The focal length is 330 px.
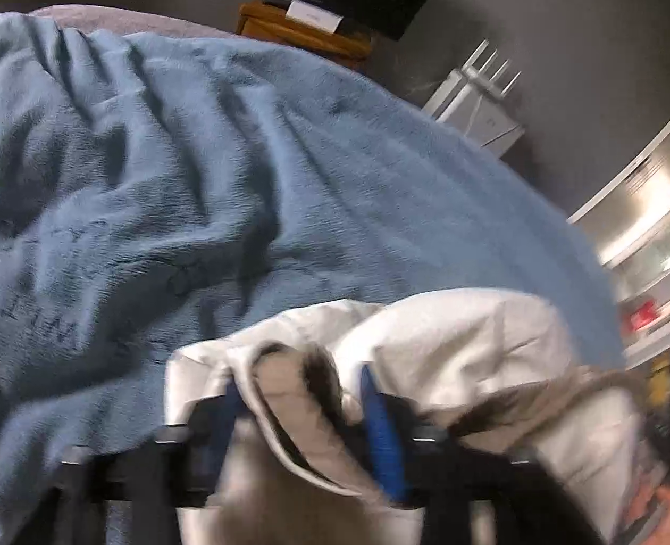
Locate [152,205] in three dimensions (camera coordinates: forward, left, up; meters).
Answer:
(0.200, 0.126, 0.050)

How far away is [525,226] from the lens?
41.0 cm

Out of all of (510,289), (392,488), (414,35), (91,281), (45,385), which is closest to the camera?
(392,488)

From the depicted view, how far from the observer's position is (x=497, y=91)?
3.771 ft

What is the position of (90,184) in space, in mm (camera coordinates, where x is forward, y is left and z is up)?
(190, 182, 71)

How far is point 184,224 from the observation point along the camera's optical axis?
206mm

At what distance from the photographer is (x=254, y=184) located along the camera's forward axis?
0.860 feet

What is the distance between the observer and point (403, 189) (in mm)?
361

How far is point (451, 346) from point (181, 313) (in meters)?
0.162

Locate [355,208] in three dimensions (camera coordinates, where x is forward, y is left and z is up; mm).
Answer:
(310, -20, 62)

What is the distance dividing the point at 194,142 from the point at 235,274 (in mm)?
131

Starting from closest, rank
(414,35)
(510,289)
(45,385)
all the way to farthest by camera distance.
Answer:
(45,385) < (510,289) < (414,35)

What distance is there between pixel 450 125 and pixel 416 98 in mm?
208

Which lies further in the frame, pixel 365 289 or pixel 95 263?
pixel 365 289

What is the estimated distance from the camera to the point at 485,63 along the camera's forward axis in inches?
42.56

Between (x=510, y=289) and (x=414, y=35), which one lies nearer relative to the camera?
(x=510, y=289)

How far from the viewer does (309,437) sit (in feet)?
0.290

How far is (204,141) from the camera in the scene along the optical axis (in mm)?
260

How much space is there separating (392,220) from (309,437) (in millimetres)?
270

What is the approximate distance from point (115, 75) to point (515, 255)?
1.729 ft

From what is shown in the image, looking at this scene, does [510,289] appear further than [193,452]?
Yes

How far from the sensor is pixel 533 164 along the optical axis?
1370 millimetres

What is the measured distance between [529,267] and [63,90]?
1.896 feet
